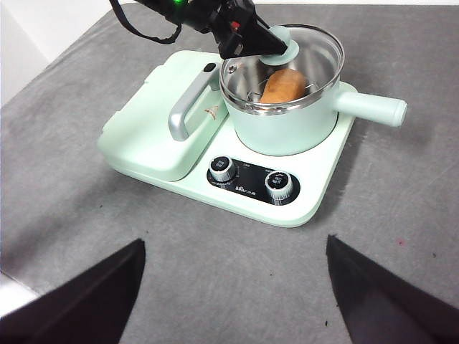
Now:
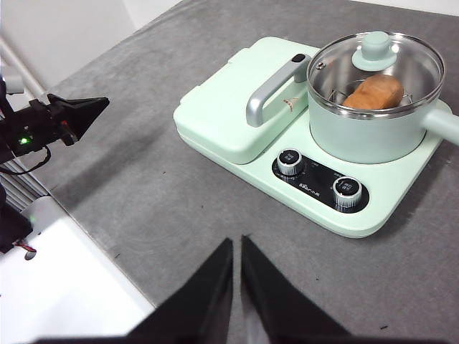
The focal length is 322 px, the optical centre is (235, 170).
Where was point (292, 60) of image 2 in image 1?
[204, 70]
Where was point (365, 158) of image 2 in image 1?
[289, 149]
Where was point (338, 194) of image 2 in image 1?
[271, 189]
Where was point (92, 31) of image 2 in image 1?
[2, 74]
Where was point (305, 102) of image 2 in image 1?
[225, 107]
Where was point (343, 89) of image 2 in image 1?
[256, 90]
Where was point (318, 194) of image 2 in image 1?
[254, 193]
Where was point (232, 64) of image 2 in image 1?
[148, 83]
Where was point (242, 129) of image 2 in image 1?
[170, 146]
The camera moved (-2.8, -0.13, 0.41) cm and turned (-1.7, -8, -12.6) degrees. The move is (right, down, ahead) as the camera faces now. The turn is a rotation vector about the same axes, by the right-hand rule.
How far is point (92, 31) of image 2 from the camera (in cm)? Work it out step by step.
Same point in image 1: (2, 74)
Lens distortion: small
Without the rotation = (2, 74) rotated by (1.7, 8, 12.6) degrees = (87, 31)
Parallax in x = 87 − 92 = -5 px, too small to triangulate
Depth by eye ≈ 146.8 cm
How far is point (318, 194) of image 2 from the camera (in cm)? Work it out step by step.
Same point in image 1: (254, 193)
Lens distortion: small
Without the rotation = (254, 193) rotated by (1.7, 8, 12.6) degrees = (295, 192)
Parallax in x = 295 − 318 = -23 px
Pixels from centre = 295 − 235 = 60 px
Depth = (focal length × move right − pixels from centre × move ahead) / parallax = (322 × (-2.8) − 60 × 0.41) / (-23) = (-901.6 − 24.6) / (-23) = -926.2 / (-23) = 40.3 cm
